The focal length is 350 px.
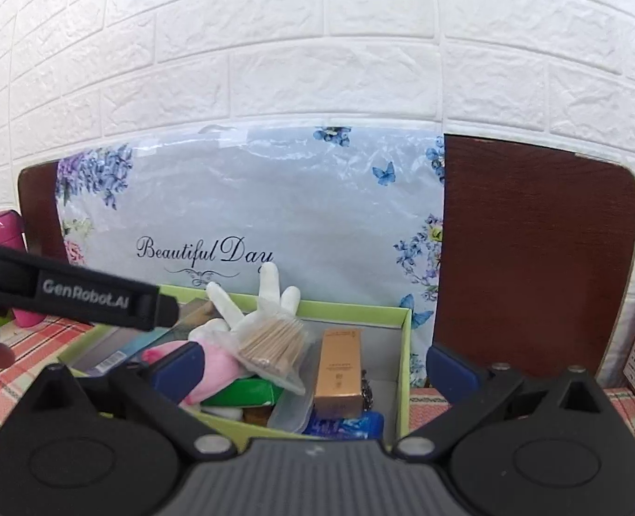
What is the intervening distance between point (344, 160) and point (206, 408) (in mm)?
221

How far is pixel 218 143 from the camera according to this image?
0.304 metres

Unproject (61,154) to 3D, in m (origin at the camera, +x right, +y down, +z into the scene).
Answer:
(-0.376, -0.155, 0.391)

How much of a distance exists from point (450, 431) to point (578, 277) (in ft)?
0.962

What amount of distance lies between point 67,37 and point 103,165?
240 mm

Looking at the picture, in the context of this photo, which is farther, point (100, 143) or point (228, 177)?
point (100, 143)

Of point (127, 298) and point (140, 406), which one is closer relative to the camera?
point (140, 406)

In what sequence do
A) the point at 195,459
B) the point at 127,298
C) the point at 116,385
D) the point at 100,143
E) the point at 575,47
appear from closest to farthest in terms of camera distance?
the point at 195,459 → the point at 116,385 → the point at 127,298 → the point at 575,47 → the point at 100,143

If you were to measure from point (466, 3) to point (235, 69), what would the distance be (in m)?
0.231

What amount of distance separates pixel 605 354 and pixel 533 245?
0.167 meters

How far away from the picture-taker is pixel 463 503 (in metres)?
0.040

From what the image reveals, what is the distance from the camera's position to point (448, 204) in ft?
0.892

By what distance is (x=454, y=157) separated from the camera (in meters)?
0.260

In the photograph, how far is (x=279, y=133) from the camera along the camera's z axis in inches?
11.46

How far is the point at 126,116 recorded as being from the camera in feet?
1.131

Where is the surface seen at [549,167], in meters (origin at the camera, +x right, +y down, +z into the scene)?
(0.197, -0.077, 0.239)

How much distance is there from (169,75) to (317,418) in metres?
0.362

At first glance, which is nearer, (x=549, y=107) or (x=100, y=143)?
(x=549, y=107)

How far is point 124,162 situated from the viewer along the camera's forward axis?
337 mm

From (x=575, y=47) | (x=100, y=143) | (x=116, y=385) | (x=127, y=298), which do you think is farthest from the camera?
(x=100, y=143)

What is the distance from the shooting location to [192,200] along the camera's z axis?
329mm

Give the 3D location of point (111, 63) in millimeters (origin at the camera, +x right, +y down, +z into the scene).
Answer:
(-257, -244, 326)

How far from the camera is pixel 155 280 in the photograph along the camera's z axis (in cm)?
37.6
